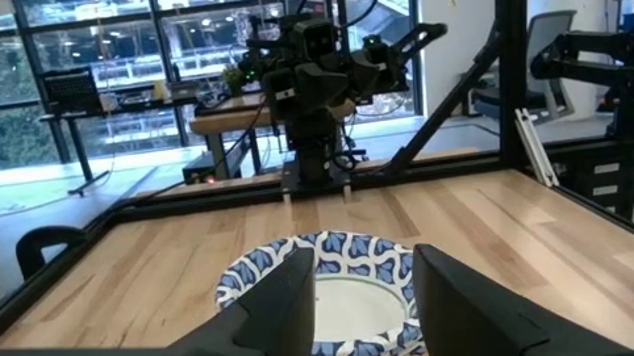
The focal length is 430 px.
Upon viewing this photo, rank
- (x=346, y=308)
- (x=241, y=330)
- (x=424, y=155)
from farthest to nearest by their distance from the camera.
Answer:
(x=424, y=155)
(x=346, y=308)
(x=241, y=330)

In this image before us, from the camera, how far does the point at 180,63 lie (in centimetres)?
434.8

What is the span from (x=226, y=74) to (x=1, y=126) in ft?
10.400

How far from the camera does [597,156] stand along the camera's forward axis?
0.761 meters

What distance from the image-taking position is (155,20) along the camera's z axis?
4.227 m

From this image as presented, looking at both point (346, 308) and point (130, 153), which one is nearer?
point (346, 308)

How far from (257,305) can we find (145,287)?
50.5 cm

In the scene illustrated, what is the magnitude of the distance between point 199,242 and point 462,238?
37.2cm

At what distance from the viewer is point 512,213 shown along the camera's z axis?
23.04 inches

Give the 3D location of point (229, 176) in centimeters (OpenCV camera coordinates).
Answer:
(-45.7, -0.5, 223.9)

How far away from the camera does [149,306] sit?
47.5cm

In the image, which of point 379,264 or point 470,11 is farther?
point 470,11

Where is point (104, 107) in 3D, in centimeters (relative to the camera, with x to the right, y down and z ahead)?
(-207.1, -68.9, 418.4)

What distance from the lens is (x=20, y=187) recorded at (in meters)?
4.645

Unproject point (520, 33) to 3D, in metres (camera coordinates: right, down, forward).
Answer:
(0.336, -0.239, 0.703)

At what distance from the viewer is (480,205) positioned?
0.625m

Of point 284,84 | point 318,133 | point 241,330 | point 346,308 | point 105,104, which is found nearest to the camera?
point 241,330

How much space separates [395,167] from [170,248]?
1.306ft

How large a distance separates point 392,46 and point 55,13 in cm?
466.3

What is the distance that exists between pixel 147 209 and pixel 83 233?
13.1 cm

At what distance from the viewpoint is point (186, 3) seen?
165.36 inches

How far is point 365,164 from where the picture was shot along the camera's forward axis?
0.850m

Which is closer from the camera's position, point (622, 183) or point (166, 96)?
point (622, 183)
